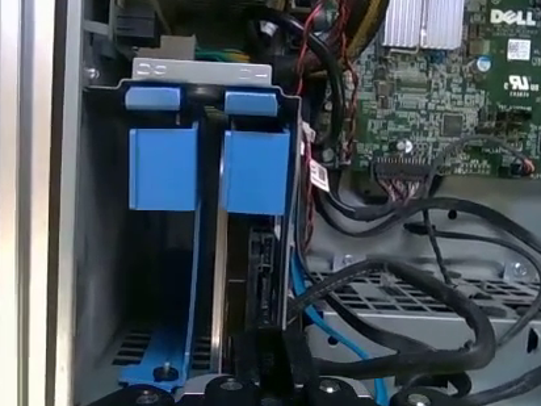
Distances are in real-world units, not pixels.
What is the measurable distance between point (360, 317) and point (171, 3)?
0.546ft

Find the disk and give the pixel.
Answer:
(251,263)

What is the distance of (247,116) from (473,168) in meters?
0.195

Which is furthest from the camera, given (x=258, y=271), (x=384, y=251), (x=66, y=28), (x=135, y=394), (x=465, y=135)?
(x=384, y=251)

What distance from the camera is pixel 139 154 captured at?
163 millimetres

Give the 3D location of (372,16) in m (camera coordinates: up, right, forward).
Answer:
(0.084, 0.046, 0.237)

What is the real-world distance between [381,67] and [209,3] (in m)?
0.105

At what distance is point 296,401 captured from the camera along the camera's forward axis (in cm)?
11.2

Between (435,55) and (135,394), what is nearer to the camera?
(135,394)

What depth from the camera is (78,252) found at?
15.8 cm

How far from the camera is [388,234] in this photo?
0.324m

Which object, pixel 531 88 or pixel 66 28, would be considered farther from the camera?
pixel 531 88

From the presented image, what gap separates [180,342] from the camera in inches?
9.22

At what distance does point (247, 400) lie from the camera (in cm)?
10.1

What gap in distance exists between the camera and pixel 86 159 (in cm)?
16.0

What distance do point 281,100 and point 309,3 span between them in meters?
0.139

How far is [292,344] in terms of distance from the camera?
0.135 m

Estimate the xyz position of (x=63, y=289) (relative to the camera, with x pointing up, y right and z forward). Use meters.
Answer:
(-0.026, -0.063, 0.154)
